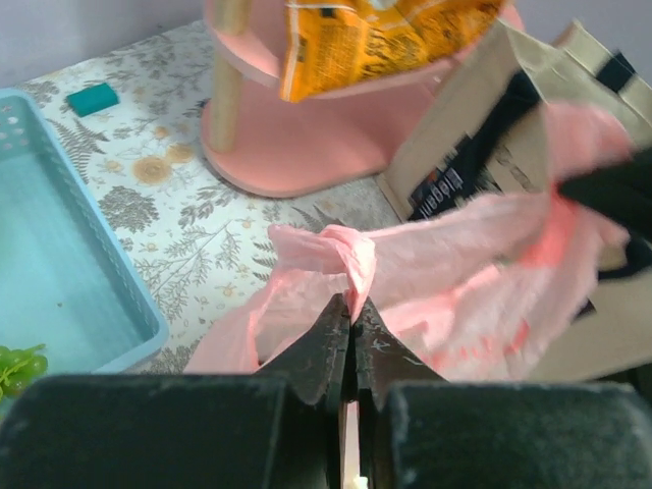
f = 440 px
Query: closer one? pixel column 18, row 372 / pixel column 103, row 175
Result: Looks like pixel column 18, row 372.
Query: What's the z-distance of pixel column 583, row 219 from the camera, in centimeters?
Result: Looks like 29.0 centimeters.
Query: What distance is the blue basket seen at column 36, row 255 from the camera at, in centimeters?
Result: The camera is 45.4 centimeters from the blue basket seen at column 36, row 255.
